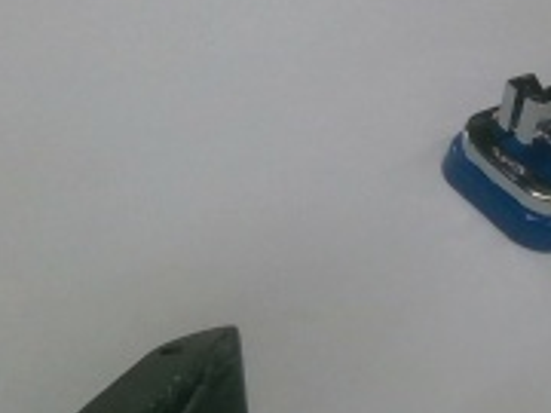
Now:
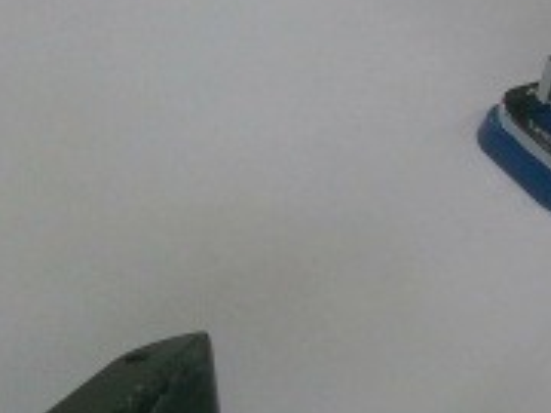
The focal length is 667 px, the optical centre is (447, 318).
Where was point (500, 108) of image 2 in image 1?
[464, 137]
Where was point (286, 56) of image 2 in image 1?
[238, 95]
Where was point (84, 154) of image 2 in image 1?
[16, 221]
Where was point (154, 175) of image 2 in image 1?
[90, 239]
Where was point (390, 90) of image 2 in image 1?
[349, 123]
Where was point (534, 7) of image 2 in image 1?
[506, 19]
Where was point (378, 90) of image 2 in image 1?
[335, 124]
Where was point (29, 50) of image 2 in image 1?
out of view
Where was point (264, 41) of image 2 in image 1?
[215, 80]
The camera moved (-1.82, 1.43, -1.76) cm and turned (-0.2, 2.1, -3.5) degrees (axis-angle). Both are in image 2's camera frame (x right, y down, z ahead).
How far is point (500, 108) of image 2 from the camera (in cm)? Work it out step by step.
Match in image 1: (464, 137)
Lens distortion: small
With the camera's turn undone = (464, 137) rotated by (0.2, -2.1, 3.5) degrees = (451, 135)
Disparity in x = 451 - 500 = -49 px
Pixels from centre = 451 - 447 = 4 px
Depth = (focal length * move right - pixels from centre * move ahead) / disparity = (667 * (-1.82) - 4 * (-1.76)) / (-49) = (-1213.94 - (-7.04)) / (-49) = -1206.9 / (-49) = 24.6 cm
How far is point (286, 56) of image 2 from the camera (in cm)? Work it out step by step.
Match in image 1: (238, 95)
Lens distortion: small
With the camera's turn undone = (238, 95) rotated by (0.2, -2.1, 3.5) degrees = (225, 76)
Disparity in x = 225 - 286 = -61 px
Pixels from centre = 225 - 447 = -222 px
Depth = (focal length * move right - pixels from centre * move ahead) / disparity = (667 * (-1.82) - (-222) * (-1.76)) / (-61) = (-1213.94 - 390.72) / (-61) = -1604.66 / (-61) = 26.3 cm
